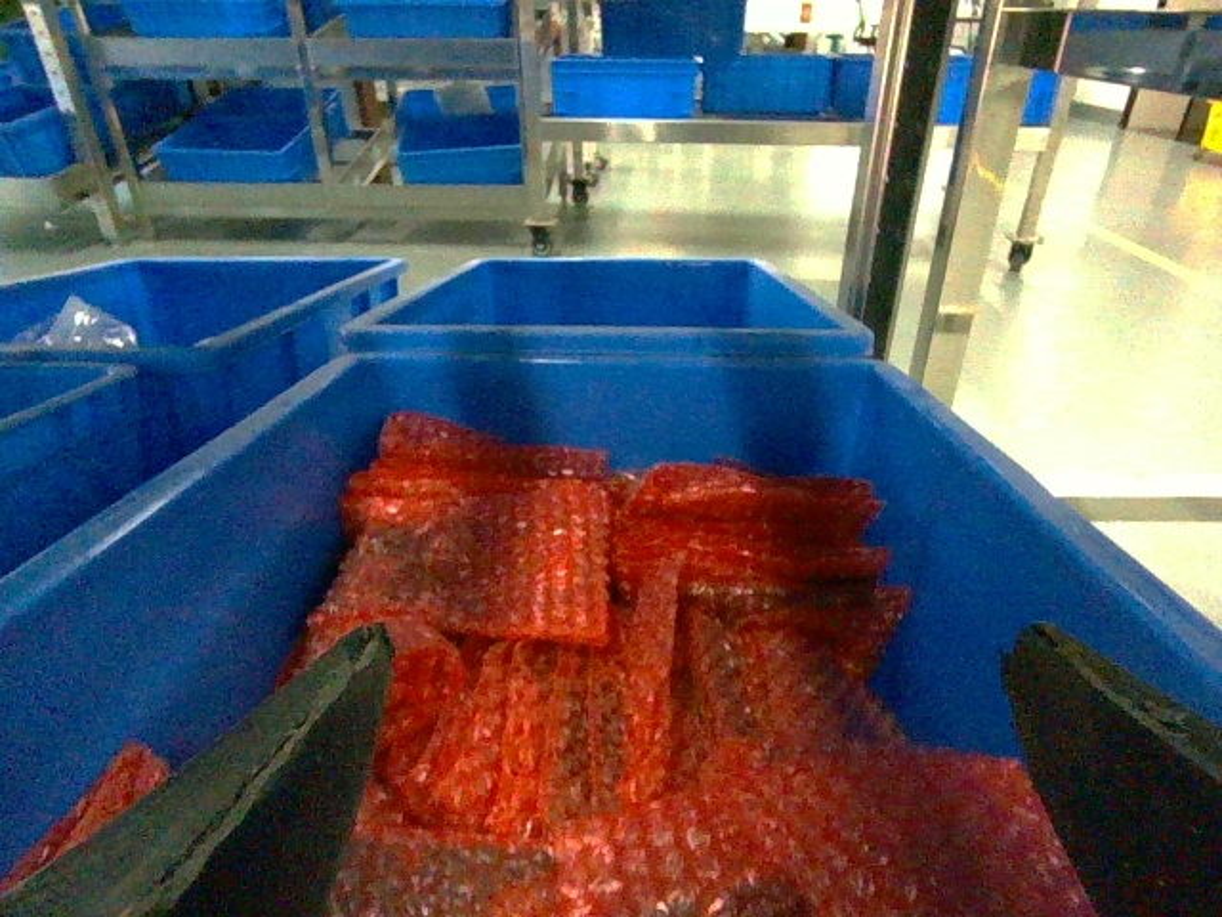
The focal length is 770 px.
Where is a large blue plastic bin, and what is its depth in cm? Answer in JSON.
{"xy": [659, 306], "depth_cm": 92.9}
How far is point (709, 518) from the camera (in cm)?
42.1
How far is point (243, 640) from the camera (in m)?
0.33
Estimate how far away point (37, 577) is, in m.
0.23
